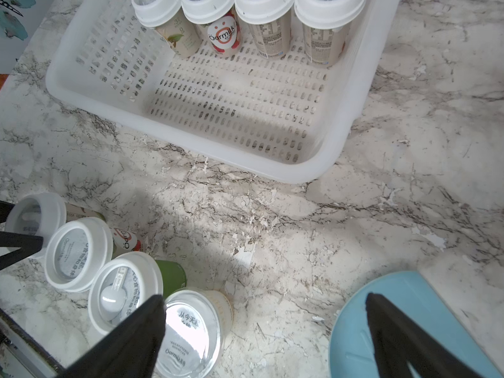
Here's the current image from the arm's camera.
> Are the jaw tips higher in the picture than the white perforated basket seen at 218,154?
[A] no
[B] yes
A
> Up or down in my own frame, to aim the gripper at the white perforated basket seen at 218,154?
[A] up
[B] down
A
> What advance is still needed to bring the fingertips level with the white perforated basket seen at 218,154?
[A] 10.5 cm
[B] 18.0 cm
A
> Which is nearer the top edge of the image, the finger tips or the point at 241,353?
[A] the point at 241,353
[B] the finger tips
B
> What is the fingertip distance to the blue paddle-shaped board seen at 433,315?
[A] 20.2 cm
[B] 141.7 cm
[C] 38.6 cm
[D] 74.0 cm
A
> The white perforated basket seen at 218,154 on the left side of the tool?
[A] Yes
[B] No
A
